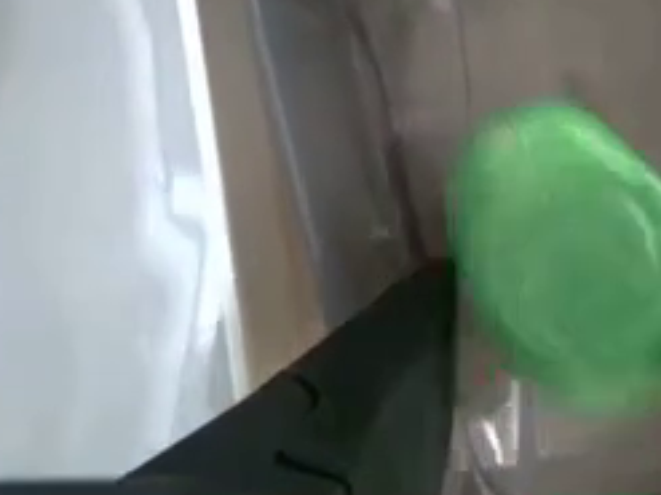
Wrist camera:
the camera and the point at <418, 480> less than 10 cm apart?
Yes

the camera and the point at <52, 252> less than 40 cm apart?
Yes

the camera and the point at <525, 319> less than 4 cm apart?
No

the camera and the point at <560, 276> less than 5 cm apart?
No

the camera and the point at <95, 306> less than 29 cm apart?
Yes

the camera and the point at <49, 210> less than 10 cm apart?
No

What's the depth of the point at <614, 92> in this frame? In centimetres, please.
Approx. 18.2 cm

